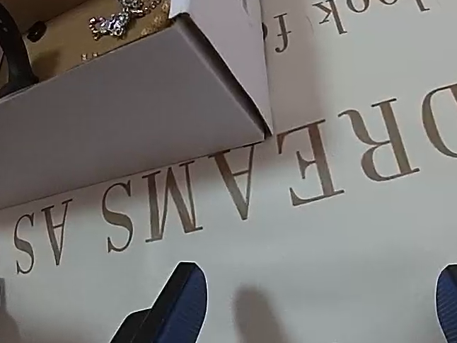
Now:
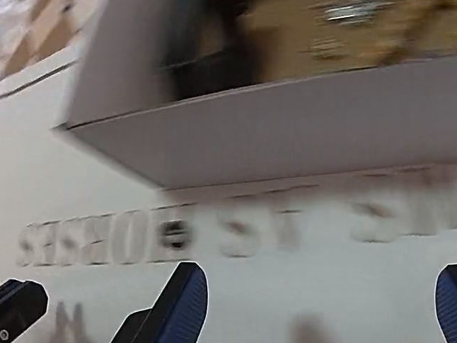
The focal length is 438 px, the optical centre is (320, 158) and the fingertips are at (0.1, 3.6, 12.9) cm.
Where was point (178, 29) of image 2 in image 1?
out of view
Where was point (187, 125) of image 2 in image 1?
out of view
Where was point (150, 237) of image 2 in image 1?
out of view
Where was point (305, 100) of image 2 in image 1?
[21, 116]
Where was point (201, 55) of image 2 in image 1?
out of view
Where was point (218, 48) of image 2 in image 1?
[6, 79]
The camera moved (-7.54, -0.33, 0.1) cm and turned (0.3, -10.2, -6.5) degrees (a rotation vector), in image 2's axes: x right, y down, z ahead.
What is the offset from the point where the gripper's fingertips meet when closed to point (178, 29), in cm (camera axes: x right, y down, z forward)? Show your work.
In image 1: out of view, so can't triangulate
Estimated depth ~ 17.5 cm
Right of the camera ~ -6.1 cm
Down from the camera ~ -5.6 cm
Offset = (right, down, depth) - fingertips = (-6.1, -5.6, 17.5) - (0.1, 3.6, 12.9) = (-6.2, -9.2, 4.6) cm
Between the fingers? no
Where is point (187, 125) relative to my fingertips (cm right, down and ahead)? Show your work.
In image 1: out of view, so can't triangulate
Estimated depth ~ 14.3 cm
Right of the camera ~ -4.5 cm
Down from the camera ~ -1.1 cm
Offset = (right, down, depth) - fingertips = (-4.5, -1.1, 14.3) - (0.1, 3.6, 12.9) = (-4.6, -4.7, 1.4) cm
Between the fingers? no
